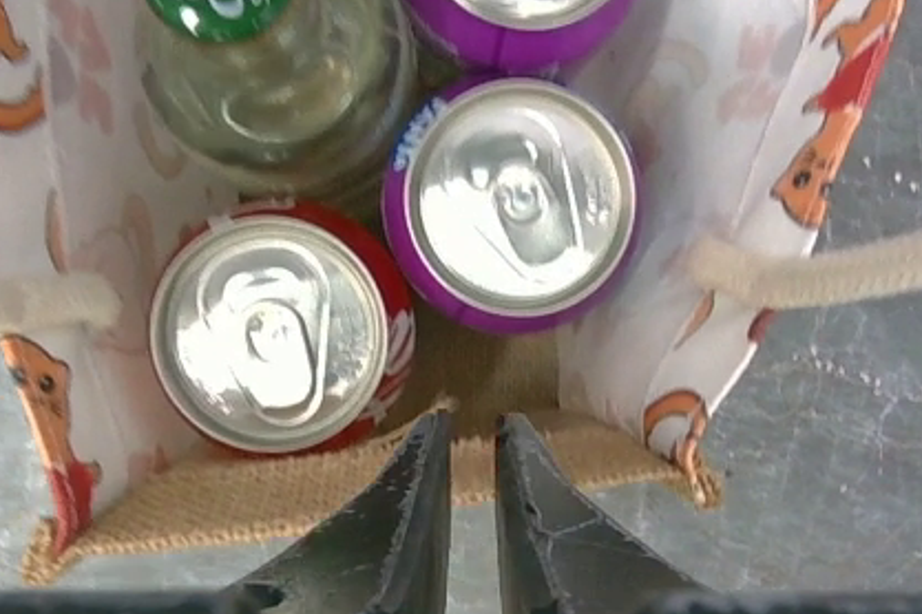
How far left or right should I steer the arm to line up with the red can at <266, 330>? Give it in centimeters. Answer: left: 4.8
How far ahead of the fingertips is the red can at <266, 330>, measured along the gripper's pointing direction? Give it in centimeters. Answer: 4.8
